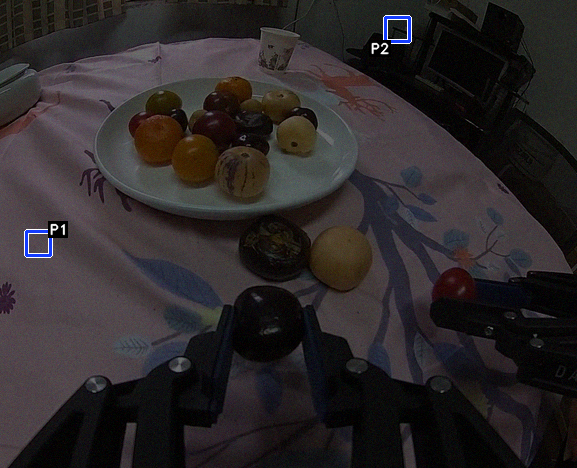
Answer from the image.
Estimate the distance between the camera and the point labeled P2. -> 1121 mm
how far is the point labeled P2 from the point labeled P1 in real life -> 1661 mm
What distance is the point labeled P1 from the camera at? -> 157 mm
